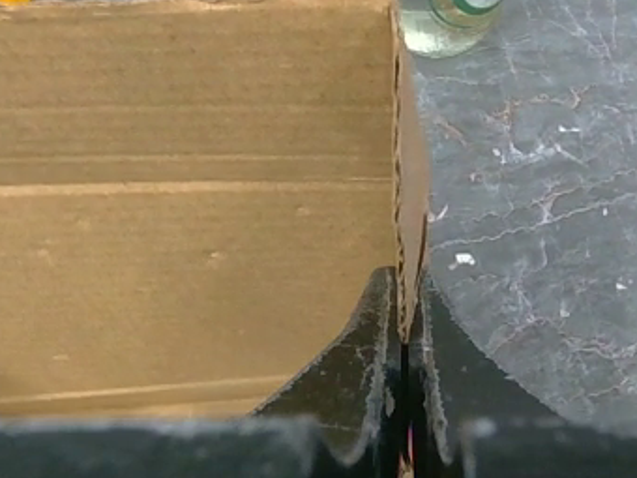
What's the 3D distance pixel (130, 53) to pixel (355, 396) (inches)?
3.5 in

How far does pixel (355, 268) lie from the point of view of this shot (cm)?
18.7 cm

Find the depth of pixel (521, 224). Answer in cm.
30.2 cm

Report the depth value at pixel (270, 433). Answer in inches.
1.4 in

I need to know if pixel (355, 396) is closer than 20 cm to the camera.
yes

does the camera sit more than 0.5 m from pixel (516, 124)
no

